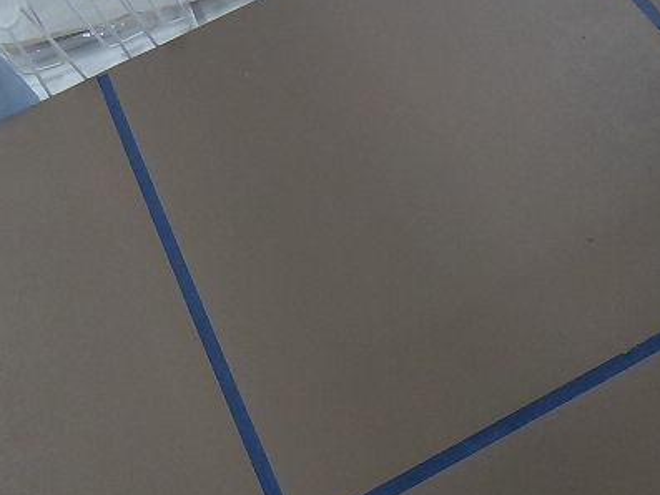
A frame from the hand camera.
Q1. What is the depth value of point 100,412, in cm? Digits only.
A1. 52.8

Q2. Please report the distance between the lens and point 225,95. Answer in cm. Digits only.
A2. 61.6

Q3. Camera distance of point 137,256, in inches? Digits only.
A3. 22.5

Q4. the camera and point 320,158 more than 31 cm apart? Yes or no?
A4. Yes

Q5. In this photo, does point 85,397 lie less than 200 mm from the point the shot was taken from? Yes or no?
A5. No

